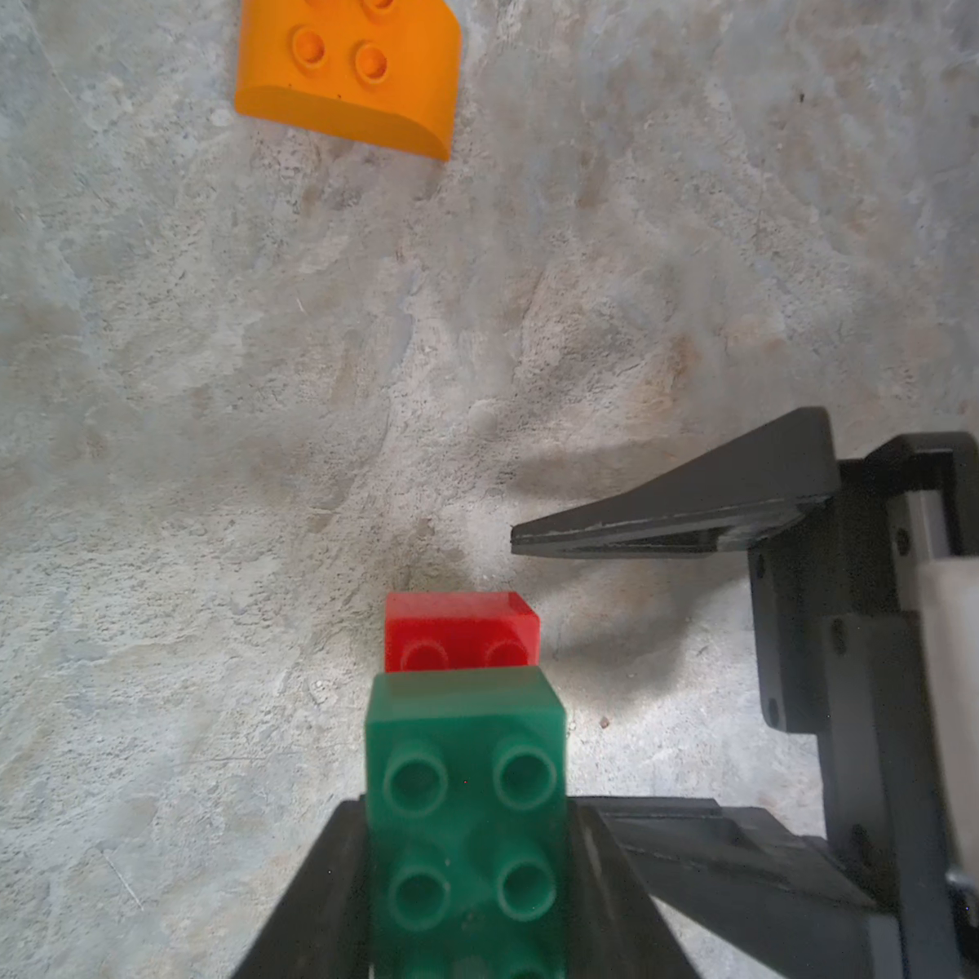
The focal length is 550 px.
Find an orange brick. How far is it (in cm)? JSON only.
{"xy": [344, 76], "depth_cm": 14.3}
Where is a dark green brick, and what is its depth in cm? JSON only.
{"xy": [469, 814], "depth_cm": 7.8}
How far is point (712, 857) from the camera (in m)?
0.126
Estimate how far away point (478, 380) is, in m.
0.174
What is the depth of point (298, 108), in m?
0.148
